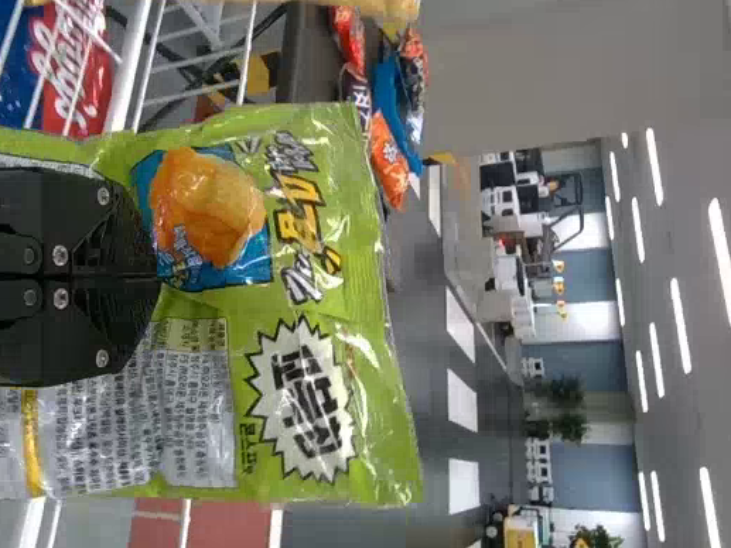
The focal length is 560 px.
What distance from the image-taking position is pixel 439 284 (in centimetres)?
555.7

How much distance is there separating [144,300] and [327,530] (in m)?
3.066

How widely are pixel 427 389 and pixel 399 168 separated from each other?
3598 millimetres

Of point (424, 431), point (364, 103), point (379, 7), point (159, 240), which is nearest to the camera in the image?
point (159, 240)

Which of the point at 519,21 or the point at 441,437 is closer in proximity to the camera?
the point at 519,21

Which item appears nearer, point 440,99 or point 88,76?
point 88,76

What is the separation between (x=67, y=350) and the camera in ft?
0.405

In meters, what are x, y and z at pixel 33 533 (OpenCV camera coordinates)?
(-0.171, 0.134, 0.277)

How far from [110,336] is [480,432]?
22.564ft

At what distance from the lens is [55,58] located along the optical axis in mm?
337

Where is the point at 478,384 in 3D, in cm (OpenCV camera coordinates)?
(136.0, 134.5, 679.4)

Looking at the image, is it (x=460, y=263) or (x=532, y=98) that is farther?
(x=460, y=263)

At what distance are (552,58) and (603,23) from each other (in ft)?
0.599

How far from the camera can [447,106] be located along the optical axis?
81.60 inches

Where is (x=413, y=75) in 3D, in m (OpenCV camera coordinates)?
(0.130, -0.545, 1.529)

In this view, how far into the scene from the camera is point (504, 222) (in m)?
7.414

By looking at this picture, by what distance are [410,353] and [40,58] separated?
4.280 meters

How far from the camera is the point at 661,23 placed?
1.675 m

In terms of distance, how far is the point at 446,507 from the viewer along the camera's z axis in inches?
196.23

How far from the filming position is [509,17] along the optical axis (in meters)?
1.737

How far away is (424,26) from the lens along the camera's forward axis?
179.1 centimetres

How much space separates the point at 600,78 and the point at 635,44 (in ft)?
0.507

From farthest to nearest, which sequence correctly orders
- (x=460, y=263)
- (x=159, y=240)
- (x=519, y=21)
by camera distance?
(x=460, y=263)
(x=519, y=21)
(x=159, y=240)
